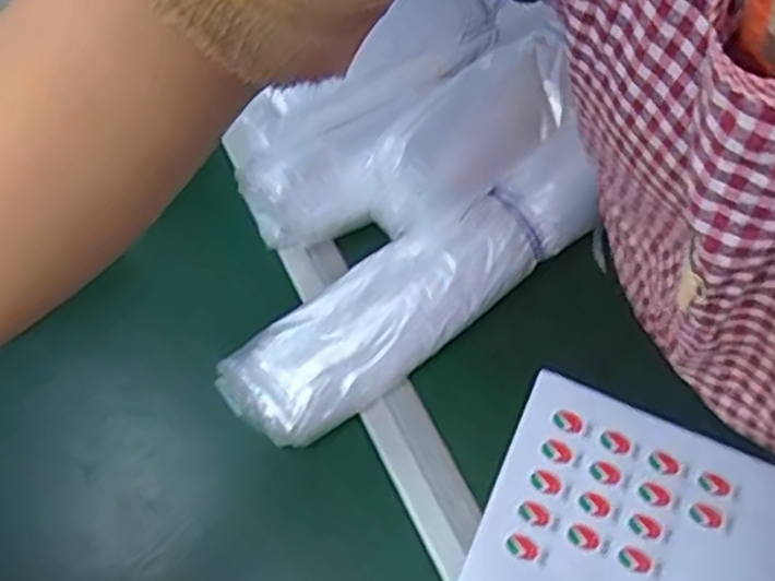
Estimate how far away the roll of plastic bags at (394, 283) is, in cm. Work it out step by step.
Opposite edges: (240, 418), (593, 170)
Physical size ≈ 29.3 cm
Size in the image = √((593 - 240)² + (418 - 170)²) = 431 px
Focal length ≈ 790 px
Distance from the camera = focal length × physical size / size in the image = 790 × 29.3 / 431 = 53.7 cm
